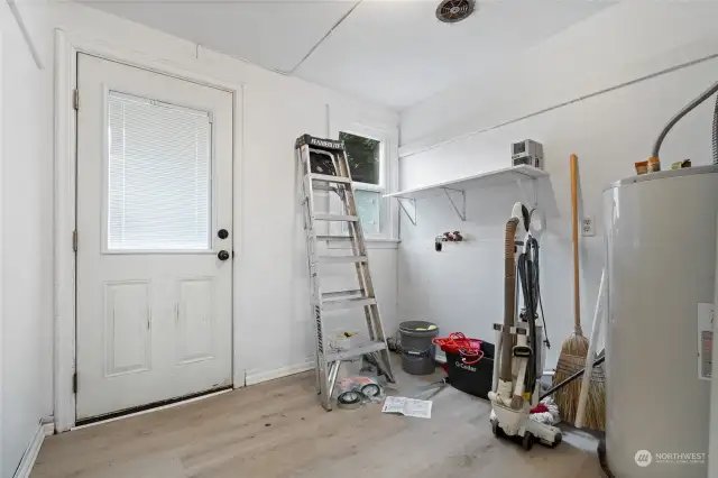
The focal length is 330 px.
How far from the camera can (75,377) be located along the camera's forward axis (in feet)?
5.99

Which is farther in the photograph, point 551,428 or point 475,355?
point 475,355

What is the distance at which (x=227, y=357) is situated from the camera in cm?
233

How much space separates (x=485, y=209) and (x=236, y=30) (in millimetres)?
2163

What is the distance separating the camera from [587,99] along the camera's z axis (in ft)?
6.76

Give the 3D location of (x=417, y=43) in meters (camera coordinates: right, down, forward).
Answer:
(0.41, -1.36, 2.27)

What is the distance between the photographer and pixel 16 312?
4.36 ft

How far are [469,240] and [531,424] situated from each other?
4.62 ft

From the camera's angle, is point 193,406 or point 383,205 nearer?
point 193,406

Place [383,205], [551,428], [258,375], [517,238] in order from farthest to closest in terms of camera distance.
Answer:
[383,205]
[258,375]
[517,238]
[551,428]

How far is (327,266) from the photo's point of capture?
2812 mm

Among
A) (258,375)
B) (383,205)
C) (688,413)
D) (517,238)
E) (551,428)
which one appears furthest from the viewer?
(383,205)

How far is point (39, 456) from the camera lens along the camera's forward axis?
1.56 meters

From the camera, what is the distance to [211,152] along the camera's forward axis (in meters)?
2.31

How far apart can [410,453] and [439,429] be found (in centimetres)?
29

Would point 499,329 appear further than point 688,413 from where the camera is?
Yes

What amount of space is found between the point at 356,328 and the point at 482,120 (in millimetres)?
2059

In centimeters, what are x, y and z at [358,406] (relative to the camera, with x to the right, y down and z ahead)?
(0, 105, 206)

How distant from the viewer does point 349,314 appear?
294 cm

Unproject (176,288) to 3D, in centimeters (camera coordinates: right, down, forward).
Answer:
(-119, 33, 215)

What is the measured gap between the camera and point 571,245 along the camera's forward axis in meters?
2.10

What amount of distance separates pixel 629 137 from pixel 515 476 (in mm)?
1895

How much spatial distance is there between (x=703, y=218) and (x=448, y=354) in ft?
5.29
